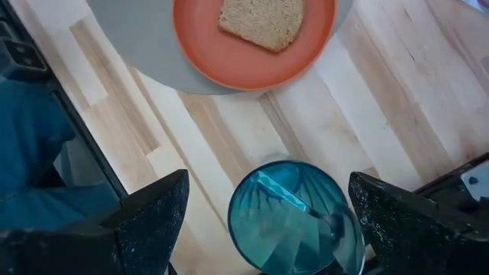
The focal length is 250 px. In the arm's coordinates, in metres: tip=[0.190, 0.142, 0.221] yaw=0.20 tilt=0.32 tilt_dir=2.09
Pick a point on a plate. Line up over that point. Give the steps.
Plate: at (243, 67)
Spot straight below the gripper: (274, 144)
Error right in the picture ≈ -0.041 m
Error up in the picture ≈ 0.100 m
Picture right, in the arm's axes = (cos(yaw), sin(yaw)) = (cos(0.20), sin(0.20)) = (0.980, 0.199)
Picture up, in the arm's axes = (-sin(yaw), cos(yaw)) = (-0.199, 0.980)
Move = error right * picture right + error up * picture up = -0.041 * (0.980, 0.199) + 0.100 * (-0.199, 0.980) = (-0.060, 0.090) m
Target = tip + move = (0.190, 0.142) + (-0.060, 0.090) = (0.130, 0.232) m
Length of the move = sqrt((-0.060)^2 + 0.090^2) = 0.108 m
Lined up to begin with (within 0.02 m)? 0.108 >= 0.02, so no
